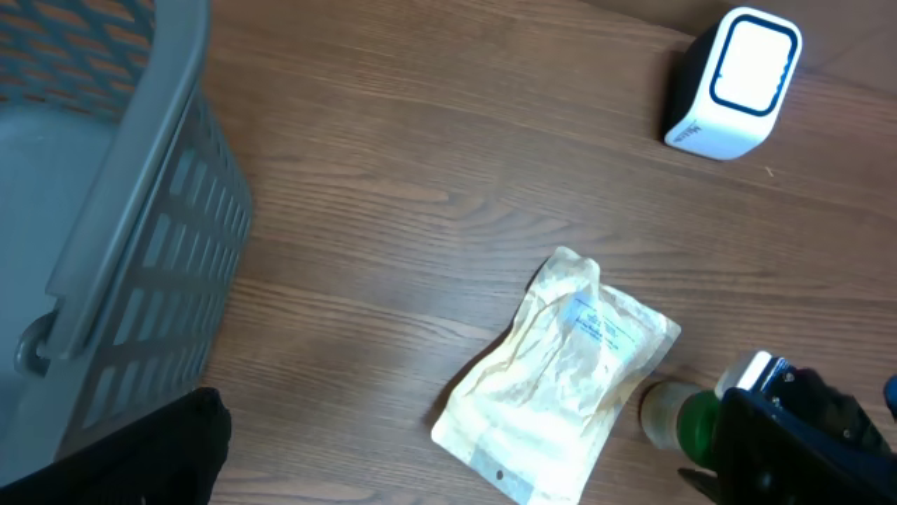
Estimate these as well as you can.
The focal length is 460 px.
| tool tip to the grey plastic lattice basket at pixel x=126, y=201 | 5.6 inches. |
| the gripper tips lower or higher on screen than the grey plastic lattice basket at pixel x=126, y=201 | Lower. |
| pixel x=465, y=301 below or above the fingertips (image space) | Above. |
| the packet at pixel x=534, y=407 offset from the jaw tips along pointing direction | 9.4 inches. |
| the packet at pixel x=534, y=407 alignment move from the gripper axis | Right by 3.0 inches and down by 9.3 inches. |
